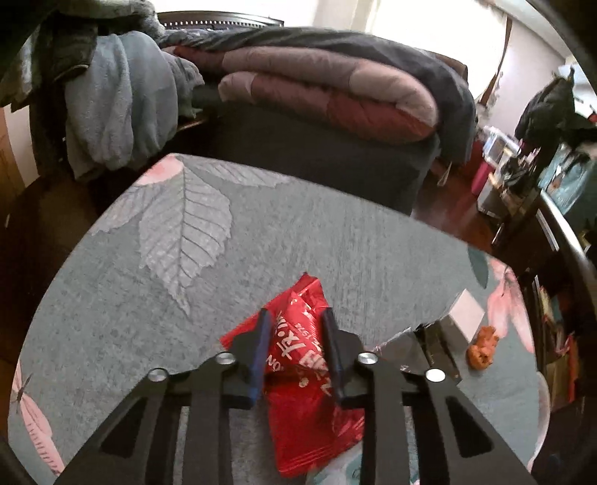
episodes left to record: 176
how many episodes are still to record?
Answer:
176 episodes
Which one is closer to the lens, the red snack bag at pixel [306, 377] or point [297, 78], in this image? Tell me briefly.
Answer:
The red snack bag at pixel [306, 377] is in front.
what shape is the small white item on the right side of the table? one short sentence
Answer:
It's a boxy block shape with flat faces.
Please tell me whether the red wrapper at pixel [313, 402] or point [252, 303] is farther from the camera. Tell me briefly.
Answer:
The farther one is point [252, 303].
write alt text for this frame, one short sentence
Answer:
A gripper reaches toward a red packet on a leaf-patterned grey tabletop, with folded bedding behind it.
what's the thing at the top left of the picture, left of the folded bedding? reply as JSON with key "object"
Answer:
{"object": "pile of clothes or fabric"}
